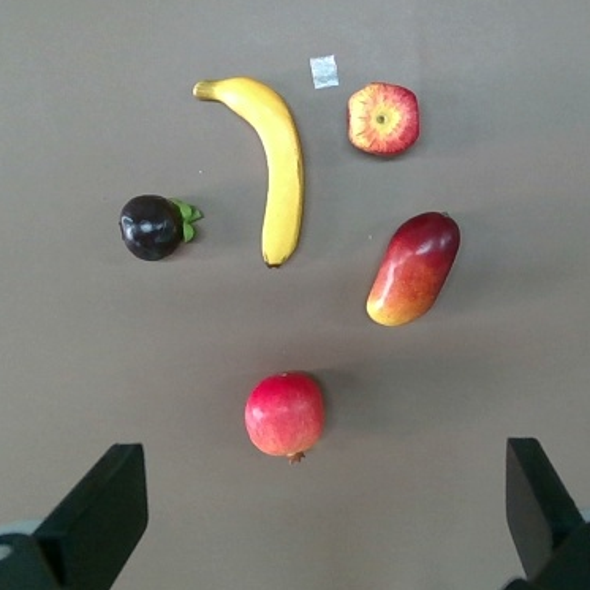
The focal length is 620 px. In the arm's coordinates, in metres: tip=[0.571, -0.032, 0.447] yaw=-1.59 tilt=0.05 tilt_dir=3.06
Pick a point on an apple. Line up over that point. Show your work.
Apple: at (383, 113)
Where the gripper would land: (360, 223)
Error right in the image ≈ 0.024 m
Error up in the image ≈ 0.106 m
Image right, in the arm's axes = (cos(yaw), sin(yaw)) = (cos(-1.59), sin(-1.59)) = (-0.019, -1.000)
Image up, in the arm's axes = (-sin(yaw), cos(yaw)) = (1.000, -0.019)
Move = error right · image right + error up · image up = 0.024 · (-0.019, -1.000) + 0.106 · (1.000, -0.019) = (0.106, -0.026) m
Goal = tip + move = (0.571, -0.032) + (0.106, -0.026) = (0.677, -0.058) m
Length of the move = √(0.106² + (-0.026)²) = 0.109 m
Lined up before the move (within 0.02 m)? 0.109 ≥ 0.02, so no
